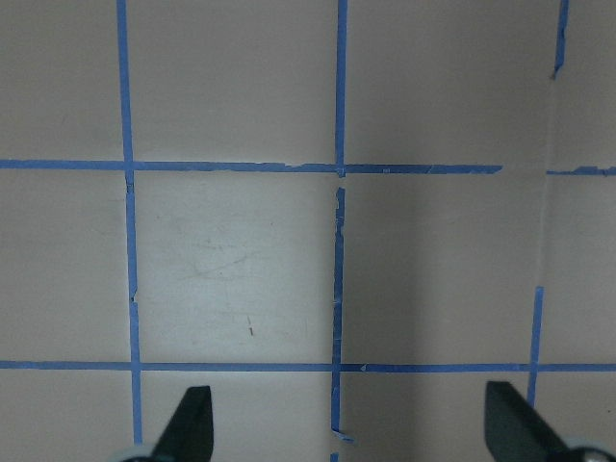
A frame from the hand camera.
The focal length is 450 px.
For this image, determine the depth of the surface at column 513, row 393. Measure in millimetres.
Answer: Looks like 134 mm.
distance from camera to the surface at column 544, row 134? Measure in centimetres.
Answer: I'd say 50.8 cm.
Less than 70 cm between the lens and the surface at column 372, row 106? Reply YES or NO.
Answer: YES
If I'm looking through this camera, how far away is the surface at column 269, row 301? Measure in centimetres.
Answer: About 52.8 cm from the camera.
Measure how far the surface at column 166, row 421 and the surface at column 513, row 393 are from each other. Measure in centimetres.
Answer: I get 50.9 cm.
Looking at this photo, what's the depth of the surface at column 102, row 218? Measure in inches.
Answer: Maybe 20.1 in.
